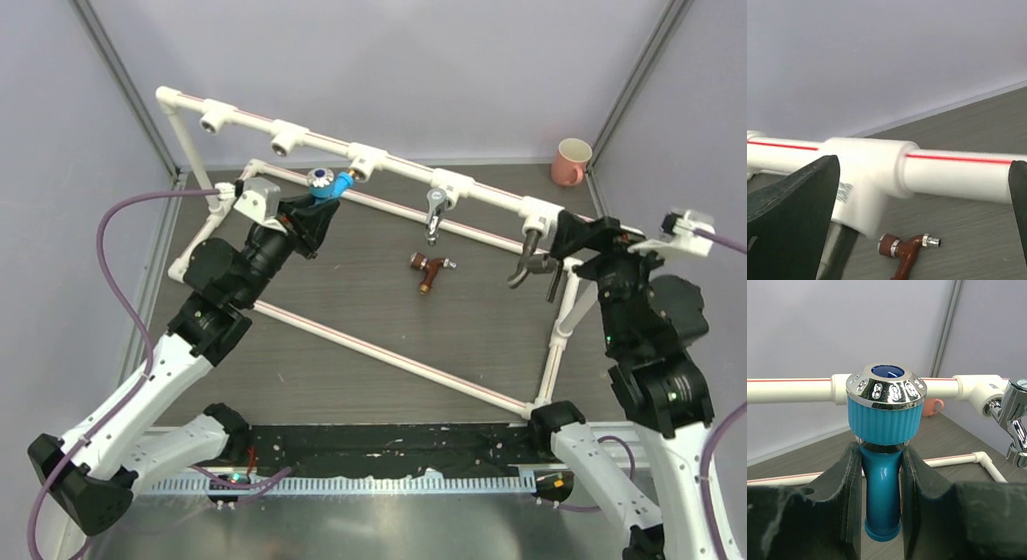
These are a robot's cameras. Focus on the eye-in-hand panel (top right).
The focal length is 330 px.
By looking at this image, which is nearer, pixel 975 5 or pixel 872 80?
pixel 975 5

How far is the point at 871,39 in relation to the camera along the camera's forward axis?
0.705m

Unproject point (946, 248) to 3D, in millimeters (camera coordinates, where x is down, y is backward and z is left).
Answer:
(185, -559, -101)

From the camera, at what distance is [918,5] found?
0.645 metres

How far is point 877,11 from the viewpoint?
2.163 ft

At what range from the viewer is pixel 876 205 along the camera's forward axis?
0.192m

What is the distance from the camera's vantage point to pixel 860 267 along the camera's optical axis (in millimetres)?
613

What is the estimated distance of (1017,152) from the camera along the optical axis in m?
0.617

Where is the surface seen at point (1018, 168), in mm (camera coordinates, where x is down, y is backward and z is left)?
(12, -132, -55)

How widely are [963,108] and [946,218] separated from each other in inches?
11.14

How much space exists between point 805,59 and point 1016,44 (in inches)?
18.47

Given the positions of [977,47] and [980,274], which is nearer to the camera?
[980,274]

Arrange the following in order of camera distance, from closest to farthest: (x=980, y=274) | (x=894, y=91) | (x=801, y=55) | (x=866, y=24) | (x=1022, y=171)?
(x=1022, y=171), (x=980, y=274), (x=866, y=24), (x=801, y=55), (x=894, y=91)

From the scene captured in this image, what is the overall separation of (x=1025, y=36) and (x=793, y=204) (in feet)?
2.295

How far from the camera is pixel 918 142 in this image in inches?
29.90

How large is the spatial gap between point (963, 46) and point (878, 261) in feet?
1.546

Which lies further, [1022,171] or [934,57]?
[934,57]

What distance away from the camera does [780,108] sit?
0.856m

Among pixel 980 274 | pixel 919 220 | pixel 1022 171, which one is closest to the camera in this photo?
pixel 1022 171

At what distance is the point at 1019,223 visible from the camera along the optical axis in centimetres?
13.0

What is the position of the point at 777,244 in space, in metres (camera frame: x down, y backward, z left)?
(0.030, -0.099, 0.031)

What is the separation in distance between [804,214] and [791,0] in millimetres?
633

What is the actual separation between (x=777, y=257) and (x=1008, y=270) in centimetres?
47.5
